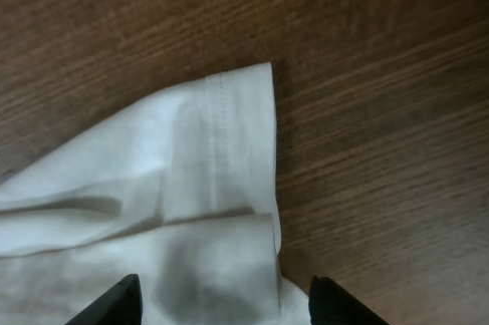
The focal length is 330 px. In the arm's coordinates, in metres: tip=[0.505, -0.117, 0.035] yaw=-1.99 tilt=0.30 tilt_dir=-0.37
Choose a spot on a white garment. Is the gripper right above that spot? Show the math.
White garment: pixel (146, 202)
Going straight down, the gripper lands at: (234, 240)
Gap right in the image ≈ -0.035 m
Gap up in the image ≈ 0.019 m
Image right, in the arm's axes = (cos(yaw), sin(yaw)) = (cos(-1.99), sin(-1.99)) = (-0.407, -0.913)
Image up, in the arm's axes = (-sin(yaw), cos(yaw)) = (0.913, -0.407)
Move = gap right × image right + gap up × image up = -0.035 × (-0.407, -0.913) + 0.019 × (0.913, -0.407) = (0.032, 0.024) m
Target = tip + move = (0.505, -0.117) + (0.032, 0.024) = (0.537, -0.093) m
Length of the move = √(0.032² + 0.024²) = 0.040 m
Lined up (within 0.02 m)? 0.040 ≥ 0.02, so no
